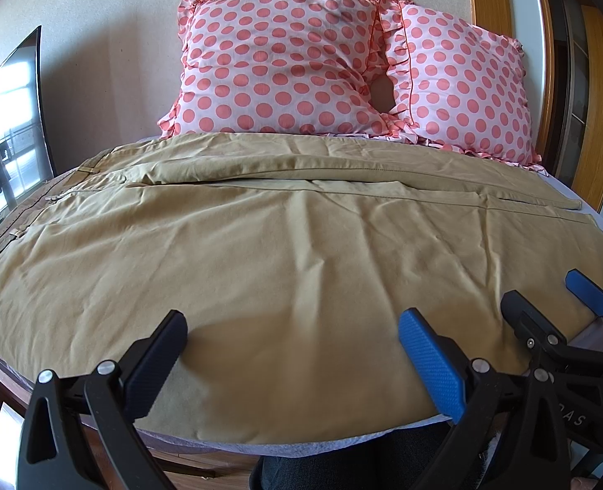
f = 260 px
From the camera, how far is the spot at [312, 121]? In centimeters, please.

Approximately 42.0 centimeters.

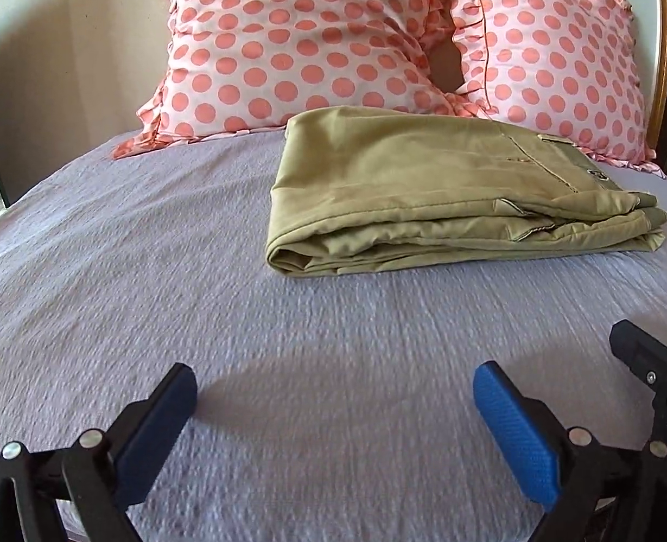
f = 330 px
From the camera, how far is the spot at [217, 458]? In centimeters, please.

Approximately 9.1 centimeters.

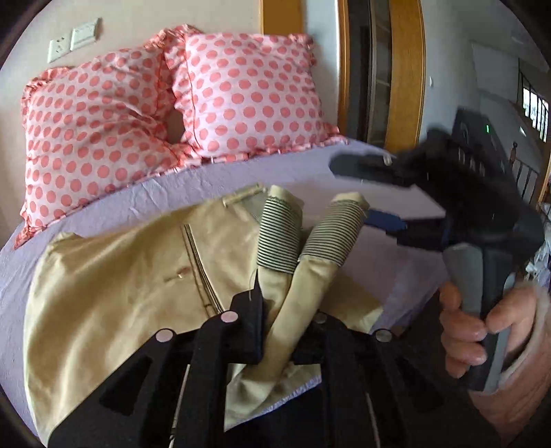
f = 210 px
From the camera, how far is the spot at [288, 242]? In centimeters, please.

Approximately 9.0 centimeters.

